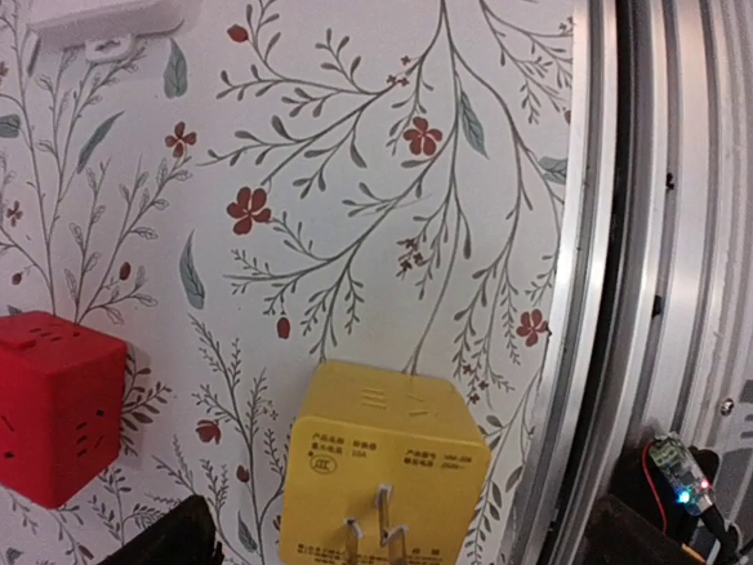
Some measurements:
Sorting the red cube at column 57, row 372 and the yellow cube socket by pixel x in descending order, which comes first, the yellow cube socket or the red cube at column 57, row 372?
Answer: the yellow cube socket
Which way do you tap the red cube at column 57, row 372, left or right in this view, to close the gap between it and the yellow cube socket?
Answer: right
